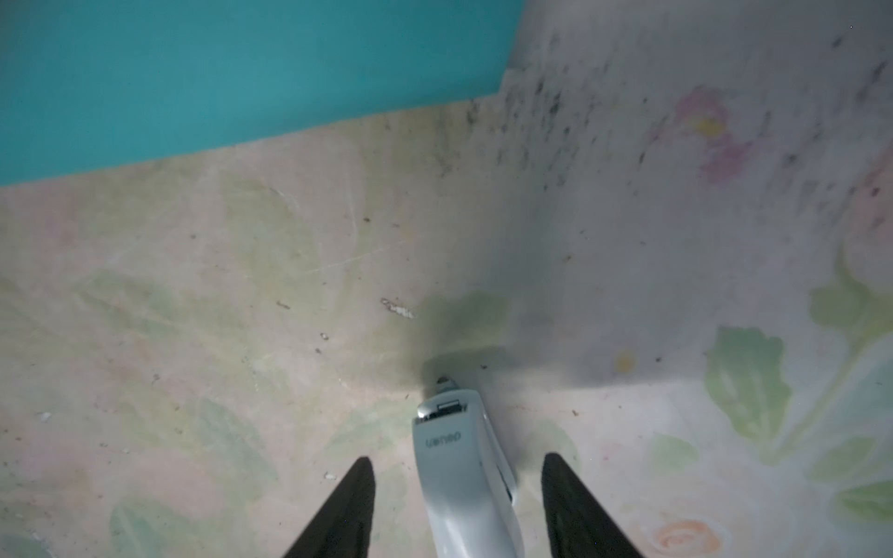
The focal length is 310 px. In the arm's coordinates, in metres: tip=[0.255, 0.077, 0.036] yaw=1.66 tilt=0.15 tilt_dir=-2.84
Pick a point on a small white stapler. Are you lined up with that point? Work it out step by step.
Small white stapler: at (463, 474)
Going straight down, the gripper lands at: (453, 468)
Error right in the picture ≈ 0.003 m
Error up in the picture ≈ 0.004 m
Picture right, in the arm's axes = (cos(yaw), sin(yaw)) = (cos(1.66), sin(1.66)) = (-0.089, 0.996)
Picture up, in the arm's axes = (-sin(yaw), cos(yaw)) = (-0.996, -0.089)
Move = error right · picture right + error up · picture up = 0.003 · (-0.089, 0.996) + 0.004 · (-0.996, -0.089) = (-0.004, 0.003) m
Target = tip + move = (0.255, 0.077) + (-0.004, 0.003) = (0.251, 0.080) m
Length of the move = √((-0.004)² + 0.003²) = 0.005 m
Lined up (within 0.02 m)? 0.005 < 0.02, so yes
